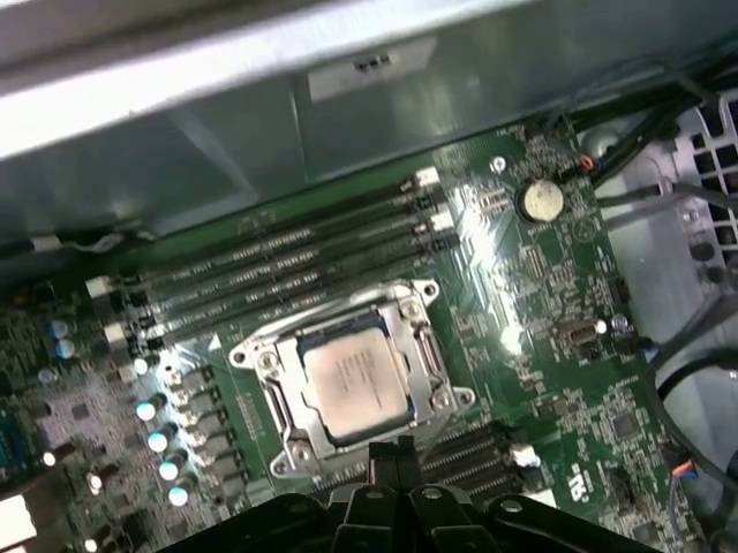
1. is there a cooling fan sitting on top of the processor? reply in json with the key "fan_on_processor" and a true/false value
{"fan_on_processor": false}
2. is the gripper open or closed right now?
it's closed
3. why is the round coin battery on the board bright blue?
it isn't blue, the round coin battery is a pale cream or silvery color.
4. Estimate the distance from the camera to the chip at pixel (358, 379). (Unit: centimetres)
Around 20.9 cm.
